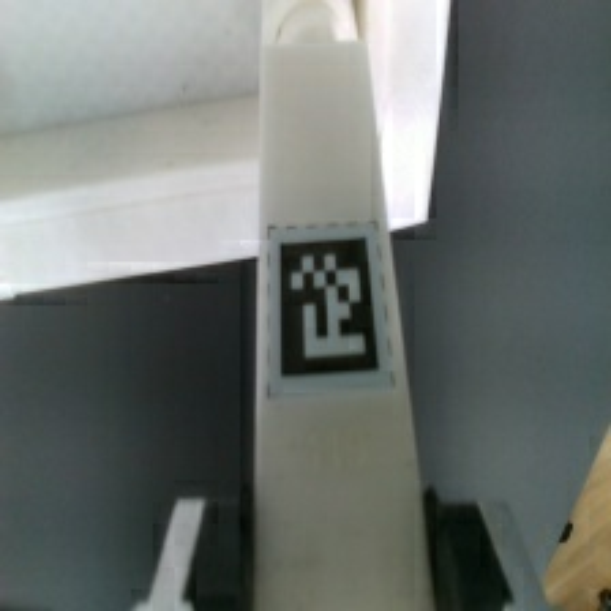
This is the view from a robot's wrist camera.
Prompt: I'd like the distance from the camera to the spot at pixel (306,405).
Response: 7.7 centimetres.

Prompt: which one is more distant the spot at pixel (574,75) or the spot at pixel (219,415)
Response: The spot at pixel (219,415).

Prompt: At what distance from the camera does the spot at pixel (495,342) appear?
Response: 26.1 centimetres.

